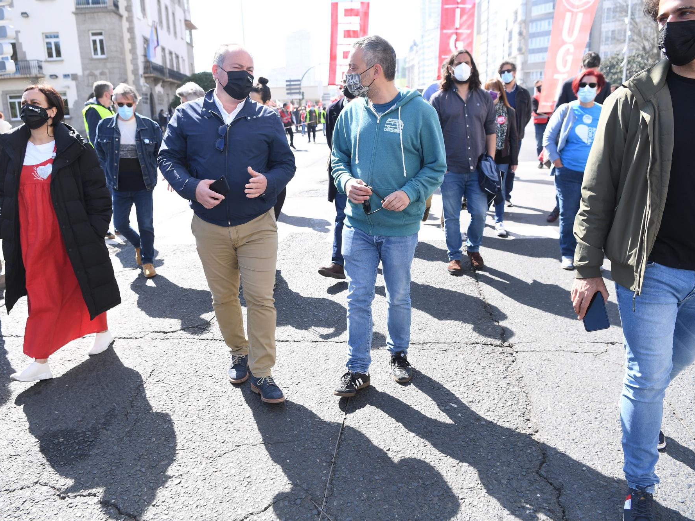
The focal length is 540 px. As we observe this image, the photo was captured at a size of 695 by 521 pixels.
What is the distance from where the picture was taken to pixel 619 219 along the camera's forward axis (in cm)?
227

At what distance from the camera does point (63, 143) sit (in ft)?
12.2

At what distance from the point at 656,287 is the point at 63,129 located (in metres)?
3.76

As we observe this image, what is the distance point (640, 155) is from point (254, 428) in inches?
94.4

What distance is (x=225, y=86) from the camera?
3.26m

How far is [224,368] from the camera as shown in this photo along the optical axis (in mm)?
3879

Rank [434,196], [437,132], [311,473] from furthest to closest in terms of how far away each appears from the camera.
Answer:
[434,196]
[437,132]
[311,473]

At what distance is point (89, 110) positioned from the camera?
7009 mm

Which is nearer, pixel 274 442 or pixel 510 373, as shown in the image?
pixel 274 442

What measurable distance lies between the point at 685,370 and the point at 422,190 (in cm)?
225

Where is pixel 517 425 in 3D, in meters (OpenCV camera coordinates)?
(0.97, 0.94, 3.09)

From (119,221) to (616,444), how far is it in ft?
17.3

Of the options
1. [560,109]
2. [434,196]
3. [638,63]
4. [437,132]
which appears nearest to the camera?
[437,132]

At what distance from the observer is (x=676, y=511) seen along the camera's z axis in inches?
94.6

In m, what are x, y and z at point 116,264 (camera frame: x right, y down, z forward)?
(-2.81, 0.04, 6.55)

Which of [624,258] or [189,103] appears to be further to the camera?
[189,103]

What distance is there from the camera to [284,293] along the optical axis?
5428 millimetres

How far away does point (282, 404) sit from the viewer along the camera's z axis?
11.0 feet

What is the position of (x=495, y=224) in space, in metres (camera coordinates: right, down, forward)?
(2.20, -0.53, 8.06)

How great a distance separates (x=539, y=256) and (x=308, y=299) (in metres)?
2.97

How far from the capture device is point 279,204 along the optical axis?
5521mm

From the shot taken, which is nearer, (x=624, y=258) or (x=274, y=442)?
(x=624, y=258)

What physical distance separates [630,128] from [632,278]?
0.61 m
